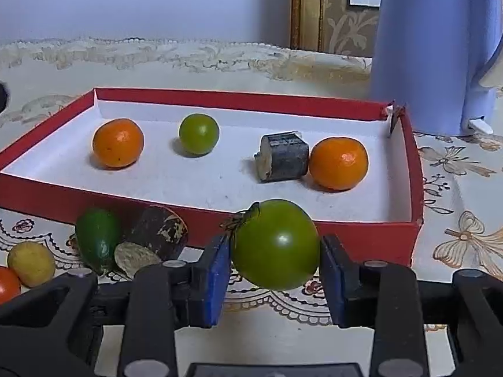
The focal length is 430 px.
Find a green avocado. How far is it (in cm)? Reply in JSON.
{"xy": [97, 235], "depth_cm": 23.5}
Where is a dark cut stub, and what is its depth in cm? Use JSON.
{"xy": [283, 157], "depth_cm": 31.9}
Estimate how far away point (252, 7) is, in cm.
102.9
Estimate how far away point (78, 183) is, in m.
0.325
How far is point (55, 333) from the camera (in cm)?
6.2
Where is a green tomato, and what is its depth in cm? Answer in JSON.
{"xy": [277, 244], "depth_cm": 13.1}
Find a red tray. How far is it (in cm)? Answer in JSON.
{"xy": [31, 192], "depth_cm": 26.9}
